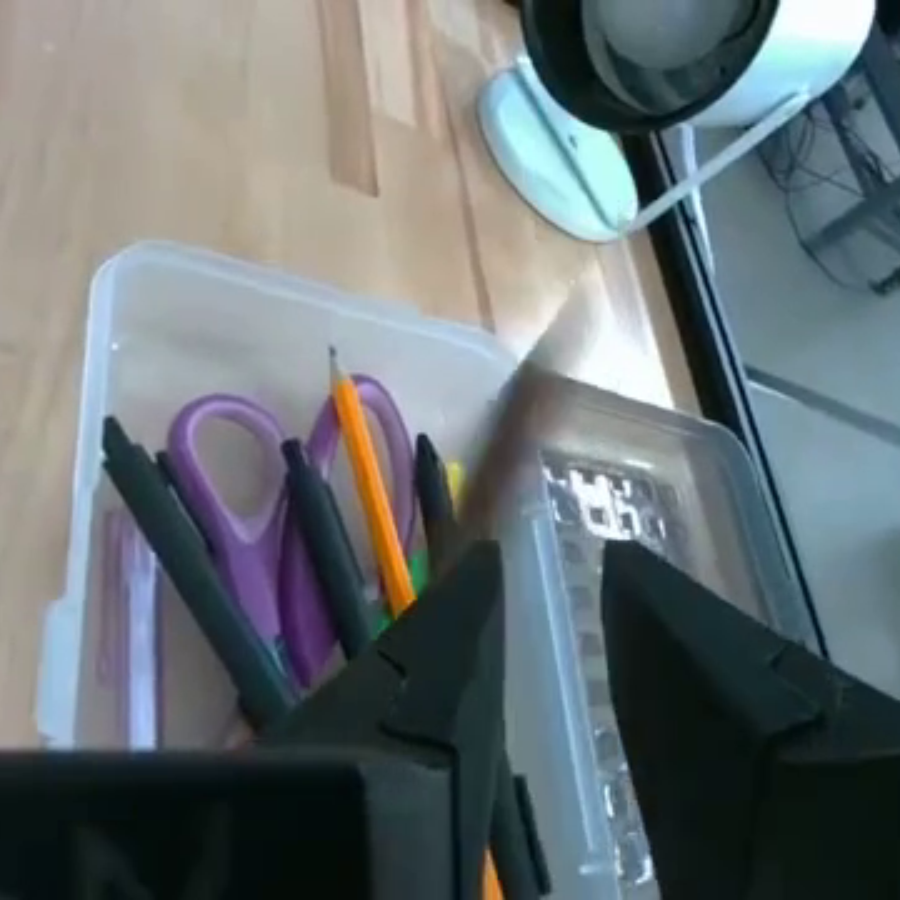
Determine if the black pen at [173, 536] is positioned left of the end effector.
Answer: yes
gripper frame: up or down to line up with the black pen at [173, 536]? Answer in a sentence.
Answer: Shift down.
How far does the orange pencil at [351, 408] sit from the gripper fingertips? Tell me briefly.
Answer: Something like 14.9 cm.
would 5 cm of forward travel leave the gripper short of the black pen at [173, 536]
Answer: yes
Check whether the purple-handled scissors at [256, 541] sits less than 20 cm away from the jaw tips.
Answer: yes
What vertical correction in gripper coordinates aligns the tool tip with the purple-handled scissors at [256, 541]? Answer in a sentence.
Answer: It's 4.6 cm down in the gripper's frame.
